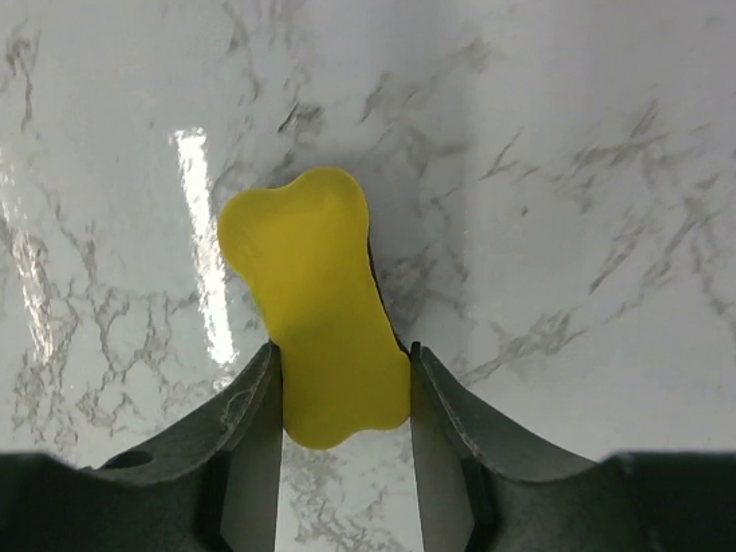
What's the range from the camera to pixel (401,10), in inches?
About 5.3 inches

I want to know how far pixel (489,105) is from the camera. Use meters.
About 0.142 meters

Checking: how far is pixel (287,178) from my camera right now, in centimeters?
About 15.0 centimeters

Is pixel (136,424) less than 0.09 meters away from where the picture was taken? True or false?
False

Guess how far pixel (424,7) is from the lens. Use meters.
About 0.135 meters

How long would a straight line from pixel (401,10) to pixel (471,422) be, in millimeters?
About 105 millimeters

